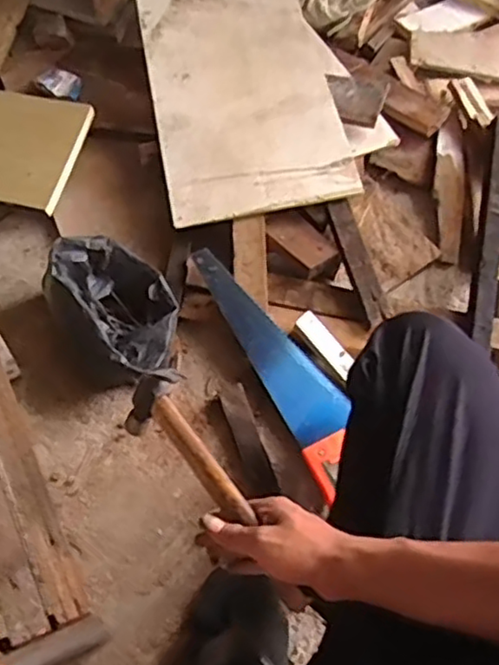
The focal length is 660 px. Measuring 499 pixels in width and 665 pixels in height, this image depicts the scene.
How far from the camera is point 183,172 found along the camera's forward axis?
0.950m

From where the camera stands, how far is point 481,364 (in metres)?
0.658

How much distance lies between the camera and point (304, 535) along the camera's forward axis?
51.6 centimetres

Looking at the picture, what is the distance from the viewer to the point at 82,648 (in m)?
0.678

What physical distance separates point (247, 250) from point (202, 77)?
300 mm

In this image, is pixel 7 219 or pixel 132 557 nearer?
pixel 132 557

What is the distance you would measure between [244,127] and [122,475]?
21.13 inches

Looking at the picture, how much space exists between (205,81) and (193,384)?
477 mm

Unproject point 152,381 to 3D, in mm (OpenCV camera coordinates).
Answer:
(-91, 46, 612)

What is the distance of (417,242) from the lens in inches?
38.54

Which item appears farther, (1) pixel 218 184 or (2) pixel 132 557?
(1) pixel 218 184

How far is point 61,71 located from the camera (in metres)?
1.081

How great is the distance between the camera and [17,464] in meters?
0.621

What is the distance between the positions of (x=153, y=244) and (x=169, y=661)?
21.30 inches

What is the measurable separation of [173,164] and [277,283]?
0.235m

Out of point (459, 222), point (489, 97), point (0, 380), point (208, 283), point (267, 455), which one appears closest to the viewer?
point (0, 380)

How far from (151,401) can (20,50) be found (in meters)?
0.883

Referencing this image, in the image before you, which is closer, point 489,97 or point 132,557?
point 132,557

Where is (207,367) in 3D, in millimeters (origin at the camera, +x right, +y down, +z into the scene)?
(-56, 46, 868)

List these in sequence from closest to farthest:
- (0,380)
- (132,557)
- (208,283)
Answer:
(0,380), (132,557), (208,283)

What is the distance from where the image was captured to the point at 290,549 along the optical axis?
0.511m

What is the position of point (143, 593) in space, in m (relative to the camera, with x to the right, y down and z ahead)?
(-0.117, 0.288, 0.716)

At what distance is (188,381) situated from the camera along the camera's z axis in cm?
85.6
